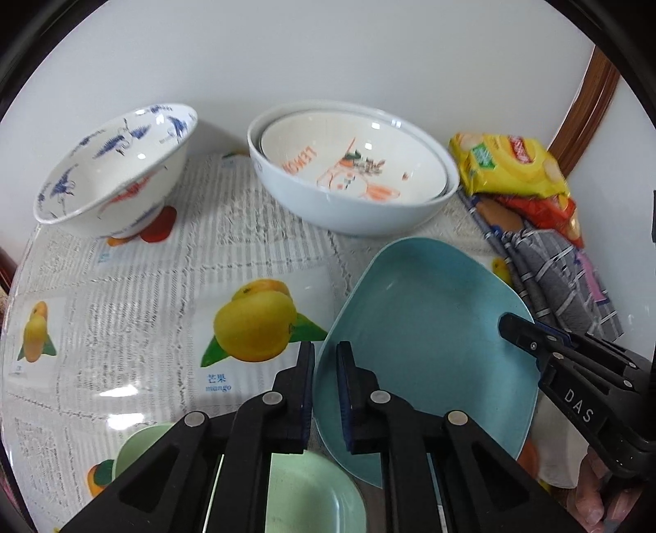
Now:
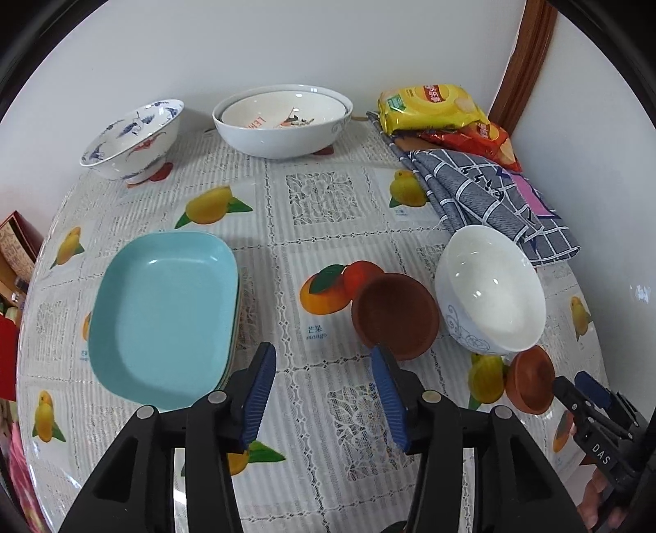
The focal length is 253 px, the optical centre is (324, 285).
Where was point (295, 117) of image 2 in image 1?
[357, 154]
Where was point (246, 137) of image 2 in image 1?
[320, 204]
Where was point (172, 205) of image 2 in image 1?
[185, 306]
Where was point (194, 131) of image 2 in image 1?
[206, 154]
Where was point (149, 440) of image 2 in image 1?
on the gripper
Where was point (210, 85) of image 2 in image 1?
[236, 87]
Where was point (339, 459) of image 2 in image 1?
out of view
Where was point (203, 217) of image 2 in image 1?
[250, 350]
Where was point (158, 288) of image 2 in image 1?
hidden
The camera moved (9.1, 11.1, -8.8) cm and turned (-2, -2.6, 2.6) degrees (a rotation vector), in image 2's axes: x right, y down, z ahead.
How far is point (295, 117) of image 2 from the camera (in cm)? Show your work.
Same point in image 1: (357, 154)
Lens distortion: too large to triangulate
Depth ≈ 34.7 cm
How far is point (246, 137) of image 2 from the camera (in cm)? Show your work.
Same point in image 1: (320, 204)
Lens distortion: too large to triangulate
Depth ≈ 24.4 cm
